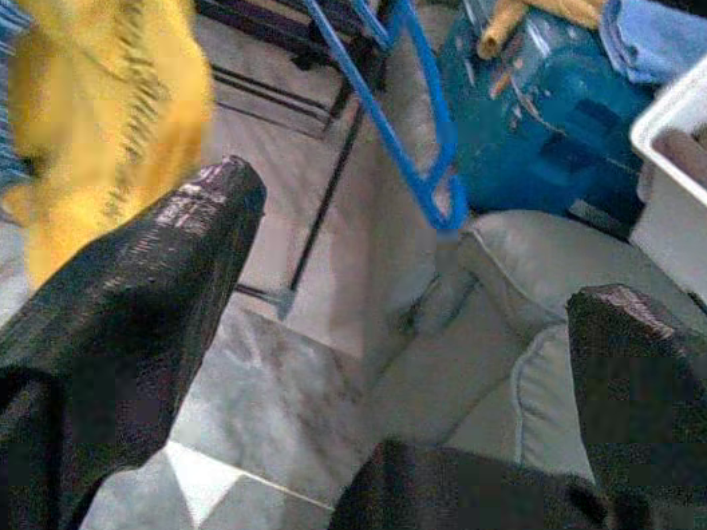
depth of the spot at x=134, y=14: 314 millimetres
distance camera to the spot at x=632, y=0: 715 millimetres
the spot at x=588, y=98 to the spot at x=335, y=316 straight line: 613 millimetres
